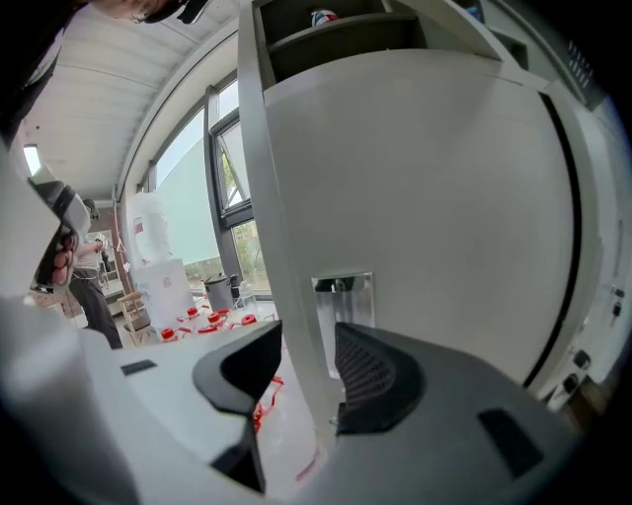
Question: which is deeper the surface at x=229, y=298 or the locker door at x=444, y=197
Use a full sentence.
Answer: Between the locker door at x=444, y=197 and the surface at x=229, y=298, the one that lies farther from the camera is the surface at x=229, y=298.

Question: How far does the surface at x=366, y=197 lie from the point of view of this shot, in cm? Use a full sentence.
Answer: The range from the camera to the surface at x=366, y=197 is 9.5 centimetres.

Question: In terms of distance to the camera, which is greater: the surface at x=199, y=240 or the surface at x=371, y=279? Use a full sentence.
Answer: Checking the surface at x=199, y=240 against the surface at x=371, y=279, the farther from the camera turns out to be the surface at x=199, y=240.

